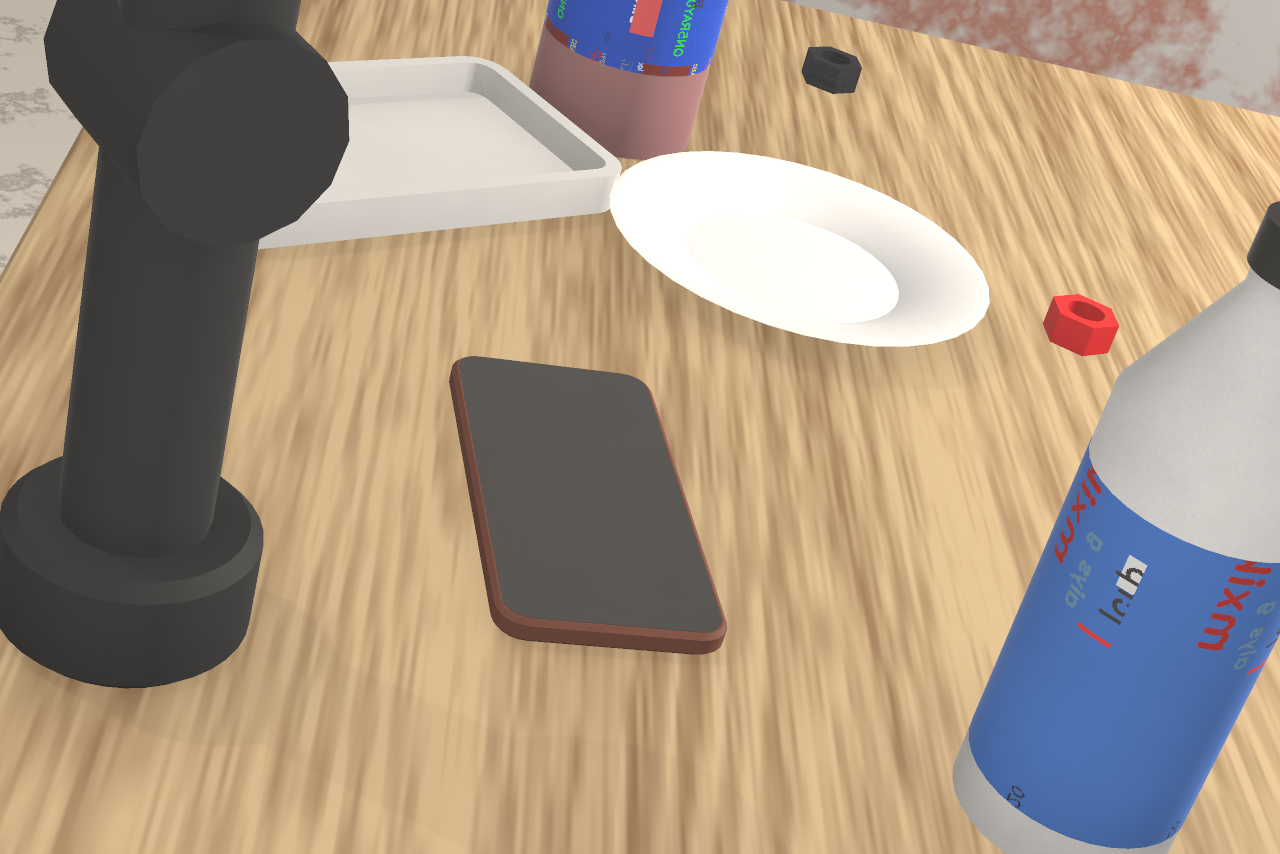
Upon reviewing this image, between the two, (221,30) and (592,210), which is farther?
(592,210)

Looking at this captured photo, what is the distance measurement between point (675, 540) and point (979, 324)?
25.2cm

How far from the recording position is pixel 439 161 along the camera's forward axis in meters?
0.844

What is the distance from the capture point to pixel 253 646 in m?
0.563

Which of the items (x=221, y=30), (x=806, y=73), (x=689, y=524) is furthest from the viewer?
(x=806, y=73)

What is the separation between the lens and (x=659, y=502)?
2.159 ft

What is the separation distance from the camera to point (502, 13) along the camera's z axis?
1.010 metres

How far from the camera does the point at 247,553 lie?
542 millimetres

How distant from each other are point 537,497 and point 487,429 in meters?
0.038

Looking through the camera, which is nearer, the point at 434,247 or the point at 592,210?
the point at 434,247

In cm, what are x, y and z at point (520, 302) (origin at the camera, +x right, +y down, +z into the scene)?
(-4.4, -4.6, 76.5)

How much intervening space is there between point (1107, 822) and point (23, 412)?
0.342 m

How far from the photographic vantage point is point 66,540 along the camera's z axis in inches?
20.70

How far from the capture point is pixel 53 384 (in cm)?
64.6

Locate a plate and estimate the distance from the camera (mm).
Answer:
(799, 248), 855 mm

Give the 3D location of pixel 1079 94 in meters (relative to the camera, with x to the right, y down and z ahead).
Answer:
(0.239, -0.181, 1.118)

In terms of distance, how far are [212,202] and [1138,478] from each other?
234 mm

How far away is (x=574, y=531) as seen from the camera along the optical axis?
0.633 meters
